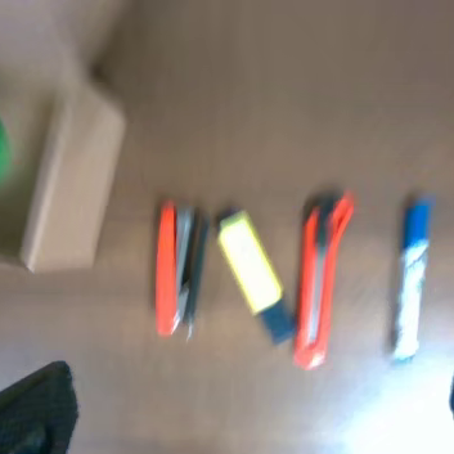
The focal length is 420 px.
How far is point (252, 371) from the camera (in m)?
0.368
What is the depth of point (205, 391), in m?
0.367
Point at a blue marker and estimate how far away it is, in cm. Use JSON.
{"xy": [416, 232], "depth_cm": 35.9}
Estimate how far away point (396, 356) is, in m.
0.366
